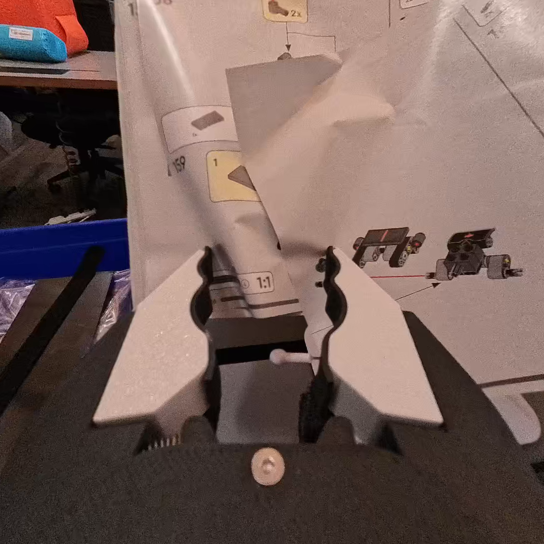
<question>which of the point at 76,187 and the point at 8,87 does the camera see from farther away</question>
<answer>the point at 76,187</answer>
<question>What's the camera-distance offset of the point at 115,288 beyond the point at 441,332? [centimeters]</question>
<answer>15.4cm</answer>
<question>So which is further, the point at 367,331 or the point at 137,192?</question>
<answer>the point at 137,192</answer>
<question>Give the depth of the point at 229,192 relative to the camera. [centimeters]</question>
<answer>13.4cm</answer>
